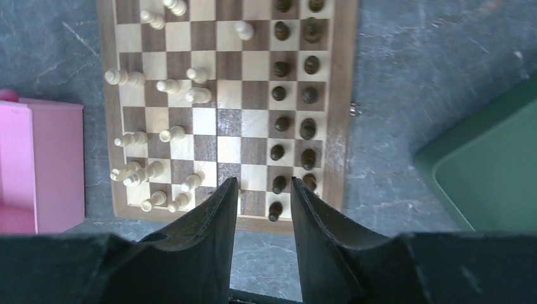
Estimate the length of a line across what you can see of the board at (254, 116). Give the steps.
Actual size ~ 28.6 cm
Endpoints: (106, 116), (349, 116)
Apparent size = 349 - 106 = 243 px
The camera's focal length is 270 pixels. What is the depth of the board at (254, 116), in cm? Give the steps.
Depth = focal length * actual size / apparent size = 270 * 28.6 / 243 = 31.8 cm
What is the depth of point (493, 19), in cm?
27.0
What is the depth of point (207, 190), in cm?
32.5
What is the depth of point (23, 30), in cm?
35.6
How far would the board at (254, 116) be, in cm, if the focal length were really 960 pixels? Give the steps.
Depth = focal length * actual size / apparent size = 960 * 28.6 / 243 = 113.0 cm
